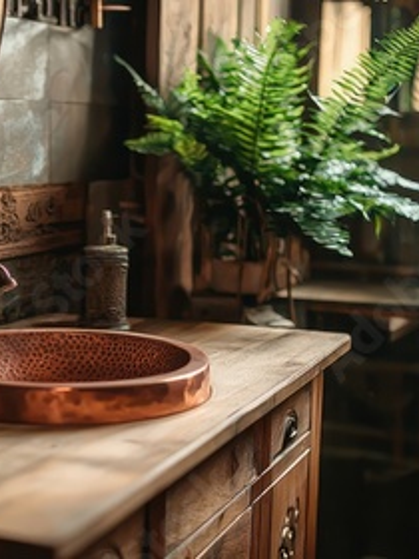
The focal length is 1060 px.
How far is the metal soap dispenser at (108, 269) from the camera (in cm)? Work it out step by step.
Edge pixels: (106, 209), (105, 328)
Actual span ≈ 26.8 cm
Span in pixels = √((106 - 105)² + (328 - 209)²) = 119 px
Distance = focal length × actual span / span in pixels = 1060 × 26.8 / 119 = 238.7 cm
